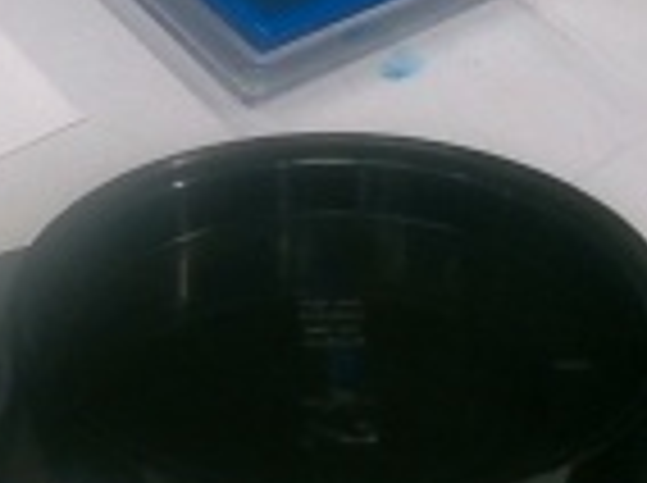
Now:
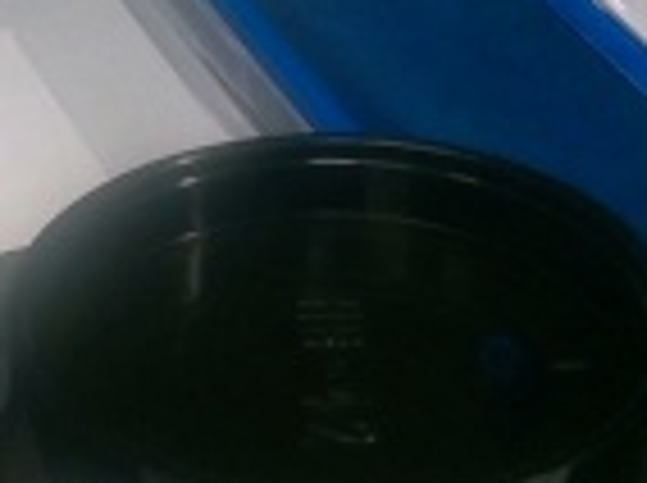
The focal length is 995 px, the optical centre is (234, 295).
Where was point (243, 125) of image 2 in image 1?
out of view
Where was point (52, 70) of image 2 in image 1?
out of view
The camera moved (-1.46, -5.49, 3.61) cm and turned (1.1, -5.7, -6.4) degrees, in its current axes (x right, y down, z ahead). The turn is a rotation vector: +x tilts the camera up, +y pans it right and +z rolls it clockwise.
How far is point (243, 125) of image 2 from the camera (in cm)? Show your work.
Match in image 1: out of view, so can't triangulate
Estimated depth ≈ 20.5 cm
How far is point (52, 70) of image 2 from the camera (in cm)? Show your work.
Match in image 1: out of view, so can't triangulate
Estimated depth ≈ 20.6 cm
